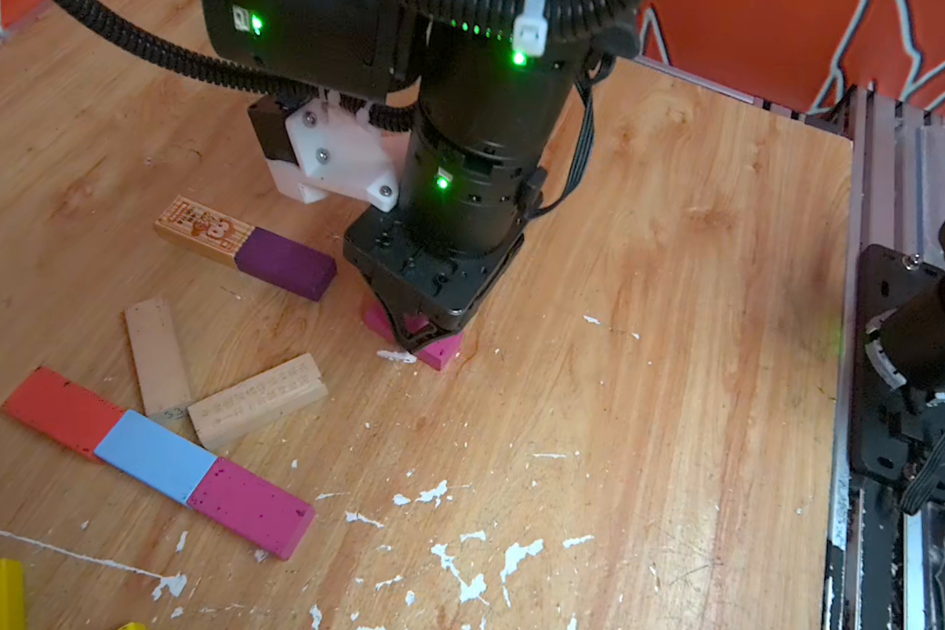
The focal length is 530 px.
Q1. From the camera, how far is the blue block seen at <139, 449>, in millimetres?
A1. 292

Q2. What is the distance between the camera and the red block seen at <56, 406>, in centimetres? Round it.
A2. 30

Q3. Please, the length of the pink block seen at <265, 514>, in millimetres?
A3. 63

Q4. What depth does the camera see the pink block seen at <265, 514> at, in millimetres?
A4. 285

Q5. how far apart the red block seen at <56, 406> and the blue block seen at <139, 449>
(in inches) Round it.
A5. 2

